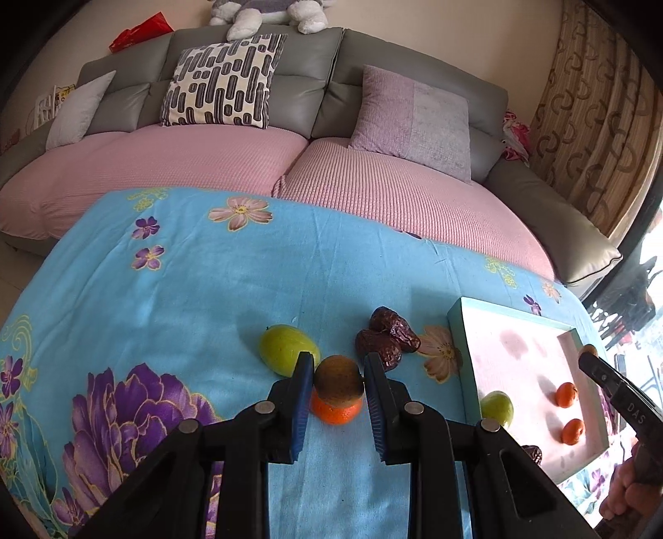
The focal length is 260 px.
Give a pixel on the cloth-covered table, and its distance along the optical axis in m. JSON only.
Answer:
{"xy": [207, 290], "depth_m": 0.229}

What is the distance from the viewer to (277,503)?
4.98 inches

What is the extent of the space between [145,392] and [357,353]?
0.186 metres

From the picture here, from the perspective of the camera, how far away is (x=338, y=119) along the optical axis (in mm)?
741

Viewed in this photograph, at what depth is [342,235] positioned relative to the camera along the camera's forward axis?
33.3cm

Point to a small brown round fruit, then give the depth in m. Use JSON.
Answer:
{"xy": [337, 386], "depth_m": 0.110}

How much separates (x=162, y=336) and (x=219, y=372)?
65 millimetres

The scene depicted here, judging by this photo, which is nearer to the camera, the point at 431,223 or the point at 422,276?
the point at 422,276

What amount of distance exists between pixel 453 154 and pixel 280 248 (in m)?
0.664

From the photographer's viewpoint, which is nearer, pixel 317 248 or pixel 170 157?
pixel 317 248

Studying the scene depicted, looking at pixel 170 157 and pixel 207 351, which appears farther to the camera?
pixel 170 157

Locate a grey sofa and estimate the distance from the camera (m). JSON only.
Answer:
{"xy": [315, 83], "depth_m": 0.694}

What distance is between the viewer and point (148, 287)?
0.209m

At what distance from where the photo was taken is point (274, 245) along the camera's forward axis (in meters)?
0.292

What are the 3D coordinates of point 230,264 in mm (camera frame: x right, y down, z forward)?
(-114, -31, 258)

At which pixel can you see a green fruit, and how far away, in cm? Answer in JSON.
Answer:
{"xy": [497, 409], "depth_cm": 17.2}

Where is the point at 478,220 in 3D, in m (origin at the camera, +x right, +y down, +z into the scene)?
(0.324, -0.164, 0.497)

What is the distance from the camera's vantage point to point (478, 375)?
9.12 inches

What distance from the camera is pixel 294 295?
0.252 m

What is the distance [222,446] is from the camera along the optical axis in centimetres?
6.1

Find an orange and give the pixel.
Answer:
(335, 413)

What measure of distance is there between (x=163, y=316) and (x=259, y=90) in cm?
75.5
